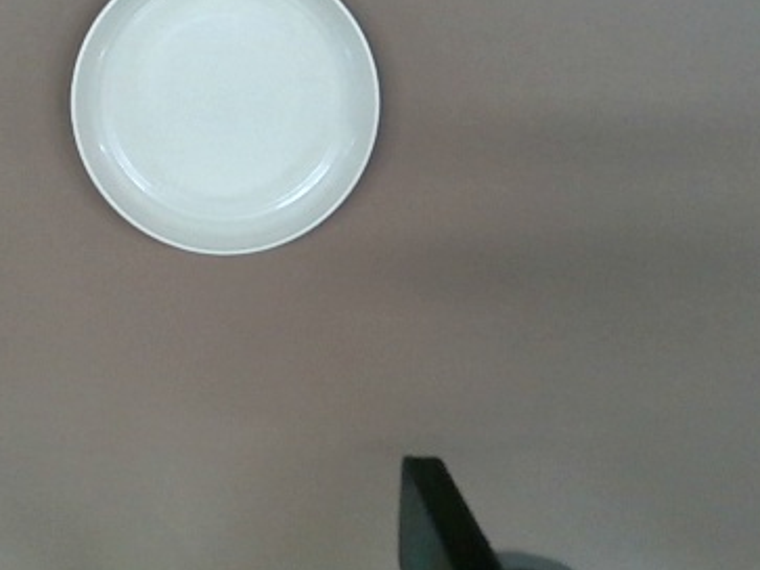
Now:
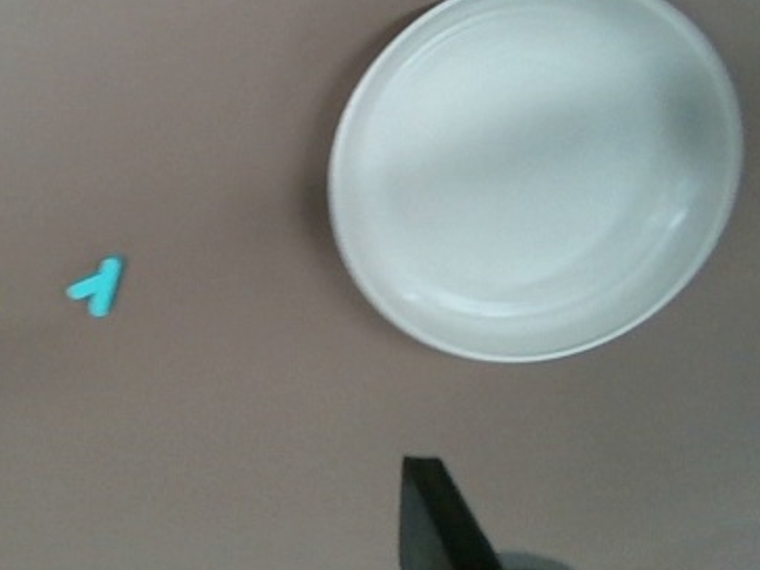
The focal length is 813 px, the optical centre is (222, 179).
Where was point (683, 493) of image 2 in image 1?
[294, 395]
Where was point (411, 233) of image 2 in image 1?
[131, 128]
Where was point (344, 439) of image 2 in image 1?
[46, 281]
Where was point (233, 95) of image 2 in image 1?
out of view
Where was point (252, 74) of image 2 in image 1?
out of view
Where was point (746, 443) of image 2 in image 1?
[347, 367]
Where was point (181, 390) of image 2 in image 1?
out of view
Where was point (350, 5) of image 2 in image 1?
out of view
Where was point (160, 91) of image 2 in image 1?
out of view
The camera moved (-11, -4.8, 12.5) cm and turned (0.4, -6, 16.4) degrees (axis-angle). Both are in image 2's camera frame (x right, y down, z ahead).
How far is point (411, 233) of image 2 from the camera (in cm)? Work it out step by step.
In image 1: (131, 128)
Lens distortion: small
Without the rotation = (131, 128) rotated by (-0.4, 6, -16.4) degrees = (206, 149)
Shift in x = 206 - 411 = -205 px
Pixels from centre = 206 - 222 = -16 px
Depth = (focal length × move right - pixels from centre × move ahead) / shift = (813 × (-11) - (-16) × 12.5) / (-205) = (-8943 - (-200)) / (-205) = -8743 / (-205) = 42.6 cm
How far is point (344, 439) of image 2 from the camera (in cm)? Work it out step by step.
In image 1: (46, 281)
Lens distortion: small
Without the rotation = (46, 281) rotated by (-0.4, 6, -16.4) degrees = (168, 318)
Shift in x = 168 - 344 = -176 px
Pixels from centre = 168 - 222 = -54 px
Depth = (focal length × move right - pixels from centre × move ahead) / shift = (813 × (-11) - (-54) × 12.5) / (-176) = (-8943 - (-675)) / (-176) = -8268 / (-176) = 47.0 cm
